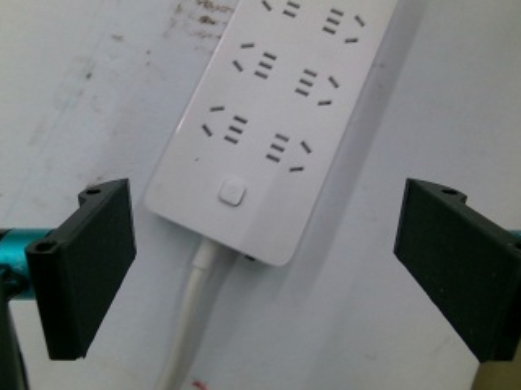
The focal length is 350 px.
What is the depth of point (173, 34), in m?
0.234
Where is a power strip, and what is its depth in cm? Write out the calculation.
Location: (240, 174)
Edges: (203, 78), (341, 136)
Apparent size = √((341 − 203)² + (136 − 78)²) = 150 px
Physical size ≈ 8.4 cm
Distance from the camera = focal length × physical size ÷ apparent size = 350 × 8.4 ÷ 150 = 19.6 cm
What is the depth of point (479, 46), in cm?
23.6
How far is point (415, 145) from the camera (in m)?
0.226
